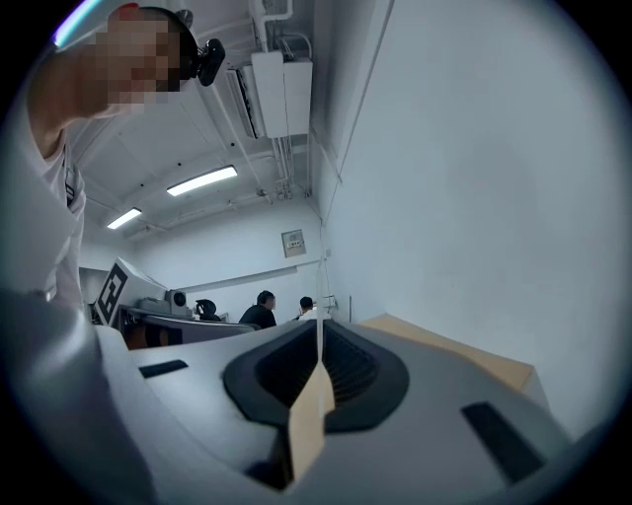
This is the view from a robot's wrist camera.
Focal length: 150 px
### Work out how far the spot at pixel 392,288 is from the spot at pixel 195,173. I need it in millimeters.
~3207 mm.

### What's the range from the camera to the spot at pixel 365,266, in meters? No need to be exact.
~1.35 m.

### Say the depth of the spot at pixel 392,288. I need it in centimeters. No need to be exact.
~95 cm.

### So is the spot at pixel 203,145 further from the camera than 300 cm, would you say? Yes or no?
No.

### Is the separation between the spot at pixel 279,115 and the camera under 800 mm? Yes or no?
No.

